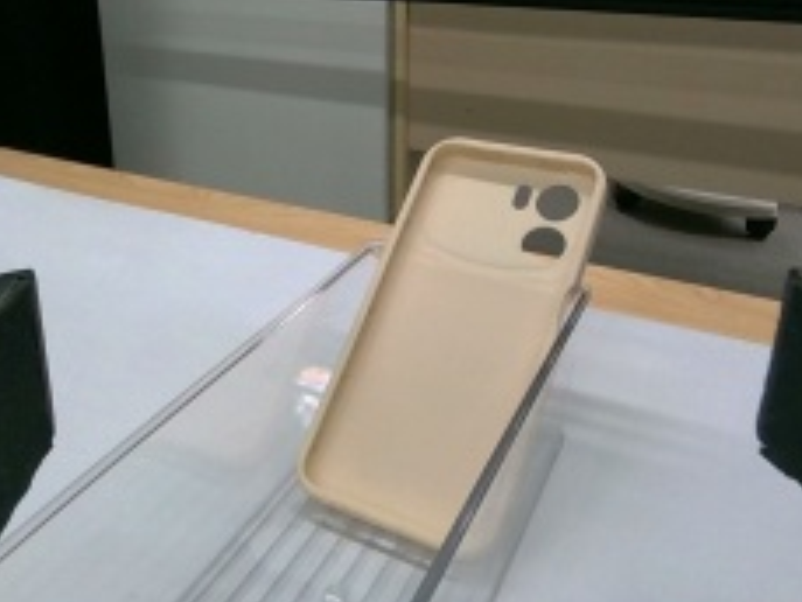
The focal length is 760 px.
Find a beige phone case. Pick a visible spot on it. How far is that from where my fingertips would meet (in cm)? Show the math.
Where the fingertips would meet: pixel (397, 291), depth ≈ 11.2 cm
Beige phone case: pixel (478, 285), depth ≈ 31.3 cm
Ahead = object depth - fingertip depth = 31.3 - 11.2 = 20.1 cm
Right of the fingertips ≈ 4.9 cm
Down from the fingertips ≈ 0.9 cm
Distance = √(ahead² + right² + down²) = √(20.1² + 4.9² + 0.9²) = 20.7 cm
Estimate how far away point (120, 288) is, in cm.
46.2
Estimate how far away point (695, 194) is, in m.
1.877
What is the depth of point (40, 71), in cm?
159.2
